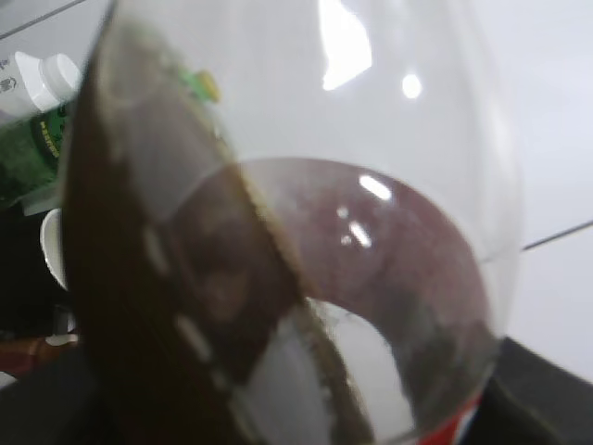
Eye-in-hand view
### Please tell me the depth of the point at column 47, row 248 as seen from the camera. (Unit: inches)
around 13.5 inches

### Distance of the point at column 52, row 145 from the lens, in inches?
around 14.0 inches

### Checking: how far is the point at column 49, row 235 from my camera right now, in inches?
around 13.8 inches

